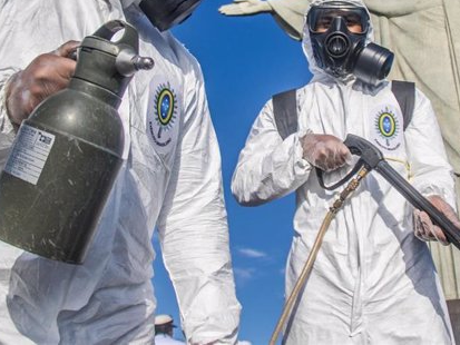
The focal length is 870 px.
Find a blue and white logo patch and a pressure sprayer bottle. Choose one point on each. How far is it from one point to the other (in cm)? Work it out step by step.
Blue and white logo patch: at (163, 114), depth ≈ 148.3 cm
Pressure sprayer bottle: at (67, 154), depth ≈ 113.0 cm
Offset in the image plane ≈ 8.7 cm
Depth offset = 148.3 − 113.0 = 35.3 cm
Straight-line distance = √(offset in the image plane² + depth offset²) = √(8.7² + 35.3²) = 36.4 cm
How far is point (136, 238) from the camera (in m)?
1.40
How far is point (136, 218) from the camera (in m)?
1.40
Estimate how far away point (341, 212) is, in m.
2.17
